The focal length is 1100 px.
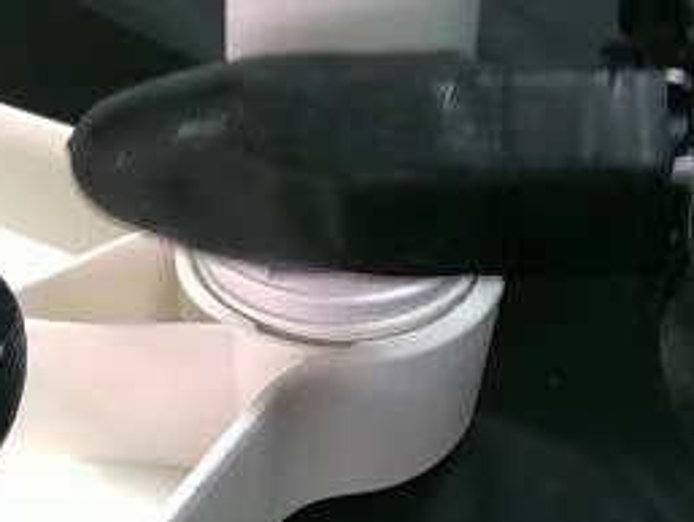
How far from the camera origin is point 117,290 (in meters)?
0.18

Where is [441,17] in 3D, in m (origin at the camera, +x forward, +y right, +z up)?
(0.145, 0.012, 0.032)

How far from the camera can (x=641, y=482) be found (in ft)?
0.64

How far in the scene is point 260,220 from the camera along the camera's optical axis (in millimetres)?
136

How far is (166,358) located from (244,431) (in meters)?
0.02

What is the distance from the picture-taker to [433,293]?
0.16 metres

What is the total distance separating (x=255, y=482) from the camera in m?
0.17

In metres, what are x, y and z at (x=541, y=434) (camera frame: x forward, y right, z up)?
(0.202, 0.034, -0.031)

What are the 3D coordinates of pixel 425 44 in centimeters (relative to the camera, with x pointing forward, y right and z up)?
(14.7, 1.0, 2.9)

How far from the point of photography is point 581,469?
196 mm

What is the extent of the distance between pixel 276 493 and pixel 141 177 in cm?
6.2

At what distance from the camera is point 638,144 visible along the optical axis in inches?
4.69

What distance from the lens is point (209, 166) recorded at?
5.29 inches

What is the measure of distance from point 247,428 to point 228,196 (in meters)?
0.04

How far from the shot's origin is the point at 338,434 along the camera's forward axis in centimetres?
17.6

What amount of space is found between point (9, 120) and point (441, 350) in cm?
10.2

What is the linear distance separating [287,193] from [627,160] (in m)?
0.04
